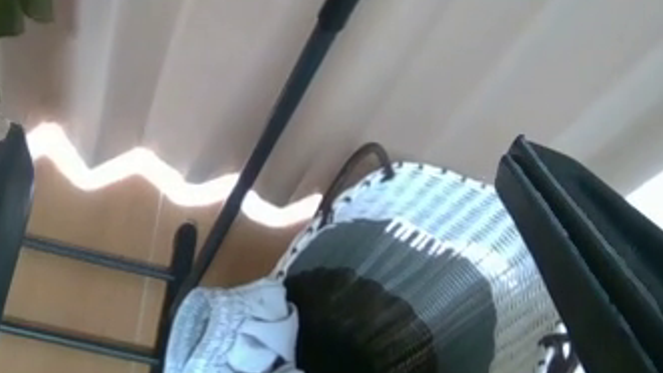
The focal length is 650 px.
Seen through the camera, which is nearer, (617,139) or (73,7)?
(73,7)

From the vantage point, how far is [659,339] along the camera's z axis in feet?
0.44

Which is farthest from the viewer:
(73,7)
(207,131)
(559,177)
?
(207,131)

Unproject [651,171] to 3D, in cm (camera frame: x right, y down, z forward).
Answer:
(54.6, -2.5, 122.2)

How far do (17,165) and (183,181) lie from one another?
3.544ft

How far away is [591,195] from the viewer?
0.571 feet

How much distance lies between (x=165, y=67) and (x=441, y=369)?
667mm

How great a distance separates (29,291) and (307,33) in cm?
64.6

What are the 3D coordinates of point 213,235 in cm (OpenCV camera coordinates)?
(-16.0, 6.7, 87.1)

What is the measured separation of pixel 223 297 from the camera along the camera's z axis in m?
0.66

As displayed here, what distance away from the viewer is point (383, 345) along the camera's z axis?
1.21 meters

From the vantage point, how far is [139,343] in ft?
3.63

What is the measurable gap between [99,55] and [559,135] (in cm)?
75.4

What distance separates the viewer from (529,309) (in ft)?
3.27

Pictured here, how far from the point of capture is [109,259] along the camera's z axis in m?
1.15

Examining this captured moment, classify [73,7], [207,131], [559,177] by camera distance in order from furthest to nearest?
[207,131], [73,7], [559,177]

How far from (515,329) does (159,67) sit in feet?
2.17

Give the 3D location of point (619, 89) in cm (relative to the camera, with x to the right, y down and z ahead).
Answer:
(42.7, -14.5, 105.6)

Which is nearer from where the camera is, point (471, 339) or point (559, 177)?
point (559, 177)

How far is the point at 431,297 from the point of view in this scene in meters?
1.16

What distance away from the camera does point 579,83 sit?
1.05m

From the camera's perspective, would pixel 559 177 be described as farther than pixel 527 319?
No

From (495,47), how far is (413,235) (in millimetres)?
311
